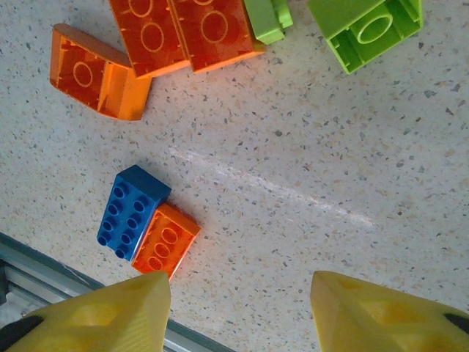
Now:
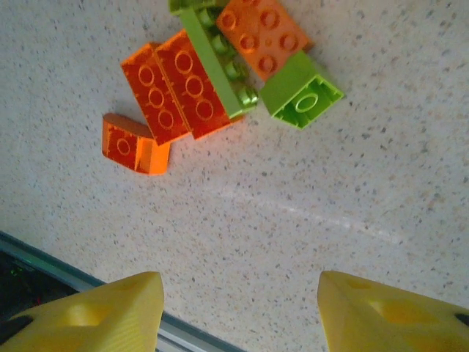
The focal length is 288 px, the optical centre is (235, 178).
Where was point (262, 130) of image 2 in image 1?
[287, 73]
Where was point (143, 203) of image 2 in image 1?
[104, 159]
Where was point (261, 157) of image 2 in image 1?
[279, 110]
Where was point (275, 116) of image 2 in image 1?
[331, 41]
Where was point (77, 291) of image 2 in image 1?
[7, 263]
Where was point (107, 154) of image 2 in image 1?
[57, 84]
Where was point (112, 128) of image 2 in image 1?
[67, 44]
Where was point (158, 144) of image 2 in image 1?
[137, 74]
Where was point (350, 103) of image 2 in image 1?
[420, 45]
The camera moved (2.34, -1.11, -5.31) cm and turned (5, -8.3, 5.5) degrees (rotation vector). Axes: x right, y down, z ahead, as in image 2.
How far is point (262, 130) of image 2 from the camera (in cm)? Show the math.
In image 1: (287, 73)
Lens distortion: small
Without the rotation = (287, 73) rotated by (-5, 8.3, -5.5) degrees = (320, 91)
Shift in x = 320 − 262 = 58 px
Pixels from centre = 320 − 235 = 85 px
Depth = (focal length × move right − pixels from centre × move ahead) / shift = (288 × 2.34 − 85 × (-5.31)) / 58 = (673.92 − (-451.35)) / 58 = 1125.27 / 58 = 19.4 cm
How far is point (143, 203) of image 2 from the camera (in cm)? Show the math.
In image 1: (104, 159)
Lens distortion: small
Without the rotation = (104, 159) rotated by (-5, 8.3, -5.5) degrees = (152, 195)
Shift in x = 152 − 143 = 9 px, too small to triangulate
Depth ≈ 27.0 cm
